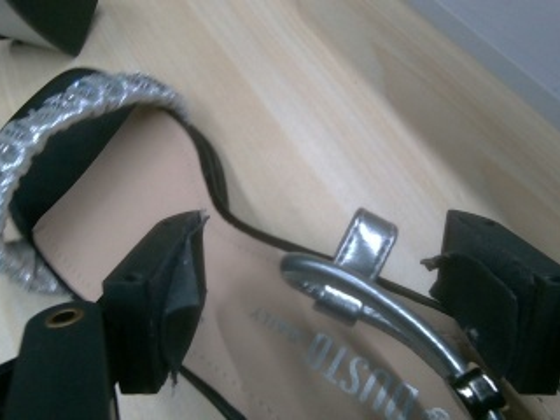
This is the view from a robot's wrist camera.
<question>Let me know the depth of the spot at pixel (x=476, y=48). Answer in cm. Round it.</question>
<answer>19</answer>
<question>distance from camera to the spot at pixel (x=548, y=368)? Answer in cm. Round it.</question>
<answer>7</answer>
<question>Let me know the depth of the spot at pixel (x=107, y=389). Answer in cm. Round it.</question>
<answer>5</answer>
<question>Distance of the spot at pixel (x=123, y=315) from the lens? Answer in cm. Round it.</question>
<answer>7</answer>
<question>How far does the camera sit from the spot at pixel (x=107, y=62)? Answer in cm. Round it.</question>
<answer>22</answer>
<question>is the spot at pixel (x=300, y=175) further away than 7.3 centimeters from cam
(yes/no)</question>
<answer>Yes</answer>
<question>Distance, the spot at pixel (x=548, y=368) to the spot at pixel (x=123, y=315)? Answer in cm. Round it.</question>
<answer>8</answer>
